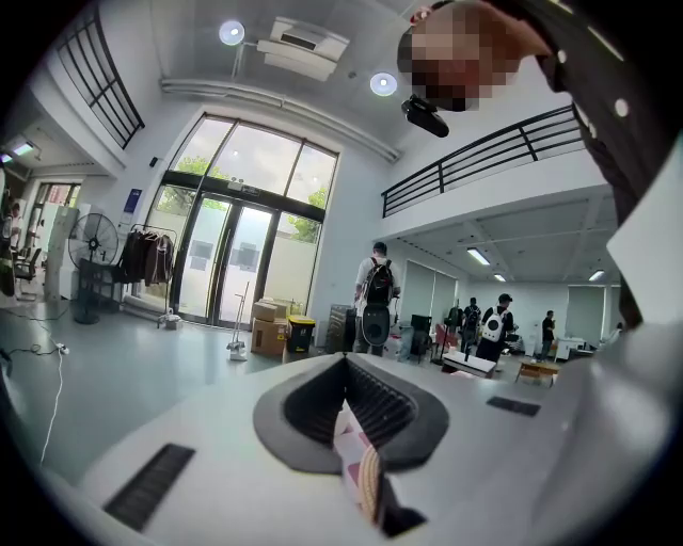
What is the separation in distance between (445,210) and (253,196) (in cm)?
336.5

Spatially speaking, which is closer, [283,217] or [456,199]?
[456,199]

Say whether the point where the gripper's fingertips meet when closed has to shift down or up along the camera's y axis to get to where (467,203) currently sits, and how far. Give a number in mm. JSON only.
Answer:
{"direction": "up", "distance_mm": 1047}

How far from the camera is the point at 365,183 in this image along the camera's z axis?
11.691 feet

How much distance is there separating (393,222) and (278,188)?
246.2 cm

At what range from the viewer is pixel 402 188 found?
10.478 feet

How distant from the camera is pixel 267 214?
2.877 m

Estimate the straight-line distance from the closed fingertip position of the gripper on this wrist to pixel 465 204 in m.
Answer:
2.624

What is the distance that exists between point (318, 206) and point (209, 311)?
303.1cm

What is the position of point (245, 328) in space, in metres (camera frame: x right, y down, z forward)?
(-1.819, 1.024, 2.677)

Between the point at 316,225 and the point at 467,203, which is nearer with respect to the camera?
the point at 467,203

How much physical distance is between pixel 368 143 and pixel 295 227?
2772mm

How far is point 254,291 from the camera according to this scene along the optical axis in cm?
277.8

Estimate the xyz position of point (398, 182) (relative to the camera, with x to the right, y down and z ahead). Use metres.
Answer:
(1.272, -2.097, 3.254)

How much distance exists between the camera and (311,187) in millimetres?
3248

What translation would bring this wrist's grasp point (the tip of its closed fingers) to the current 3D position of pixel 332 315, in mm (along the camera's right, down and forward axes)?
(-182, 638, 2578)

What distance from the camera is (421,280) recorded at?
451.8cm

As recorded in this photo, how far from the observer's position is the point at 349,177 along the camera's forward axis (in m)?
3.397

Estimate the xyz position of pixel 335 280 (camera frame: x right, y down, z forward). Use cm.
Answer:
(-14.2, 12.8, 324.4)

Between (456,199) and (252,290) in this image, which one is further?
(252,290)

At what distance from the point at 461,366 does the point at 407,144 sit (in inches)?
186.26

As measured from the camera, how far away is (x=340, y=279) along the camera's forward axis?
3.294 m

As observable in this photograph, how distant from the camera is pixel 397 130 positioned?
3.465 m

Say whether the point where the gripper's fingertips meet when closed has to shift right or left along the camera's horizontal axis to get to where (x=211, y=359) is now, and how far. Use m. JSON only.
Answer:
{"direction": "left", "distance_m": 1.554}

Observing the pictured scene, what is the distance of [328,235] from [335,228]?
0.223m
